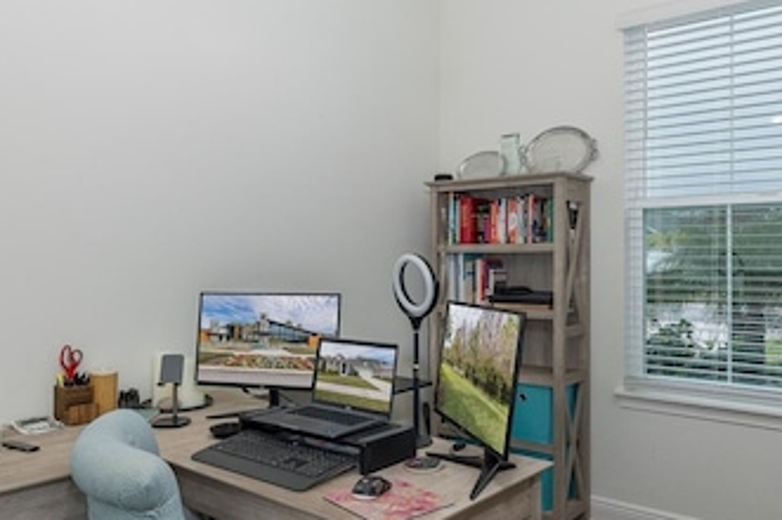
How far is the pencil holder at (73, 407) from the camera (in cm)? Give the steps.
Endpoints: (52, 405), (98, 405)
Physical span ≈ 15.2 cm
Span in pixels = 98 - 52 = 46 px
Focal length ≈ 660 px
Distance from the camera = focal length × physical span / span in pixels = 660 × 15.2 / 46 = 218.1 cm
